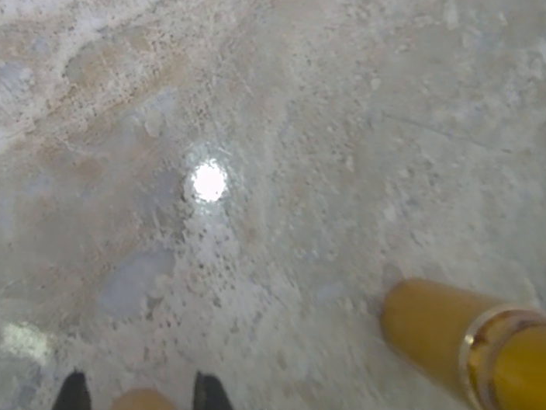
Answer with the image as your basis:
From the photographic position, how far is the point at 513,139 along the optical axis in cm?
14.1

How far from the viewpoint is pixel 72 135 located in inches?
4.68

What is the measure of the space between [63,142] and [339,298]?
0.073 meters

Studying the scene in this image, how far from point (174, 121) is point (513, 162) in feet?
0.266

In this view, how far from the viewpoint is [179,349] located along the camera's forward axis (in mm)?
125

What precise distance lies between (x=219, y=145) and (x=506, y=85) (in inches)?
2.81

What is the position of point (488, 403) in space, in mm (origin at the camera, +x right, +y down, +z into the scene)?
(32, 27, 98)

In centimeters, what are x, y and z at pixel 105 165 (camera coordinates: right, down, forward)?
(-4.0, -0.8, 12.1)

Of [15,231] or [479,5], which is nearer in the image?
[15,231]

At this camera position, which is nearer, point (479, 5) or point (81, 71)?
point (81, 71)

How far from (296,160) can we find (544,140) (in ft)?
0.195

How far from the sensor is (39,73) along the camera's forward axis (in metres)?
0.117

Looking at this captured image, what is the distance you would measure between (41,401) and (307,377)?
0.061m

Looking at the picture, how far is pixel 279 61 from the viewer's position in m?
0.129

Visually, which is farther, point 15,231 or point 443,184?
point 443,184

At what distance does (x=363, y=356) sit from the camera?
13.4 cm

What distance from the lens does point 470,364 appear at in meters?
0.101

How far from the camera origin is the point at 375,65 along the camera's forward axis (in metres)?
0.134

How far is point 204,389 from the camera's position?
0.095m

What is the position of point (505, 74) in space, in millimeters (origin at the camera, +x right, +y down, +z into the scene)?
(55, -31, 140)

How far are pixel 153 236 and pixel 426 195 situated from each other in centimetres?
6.5
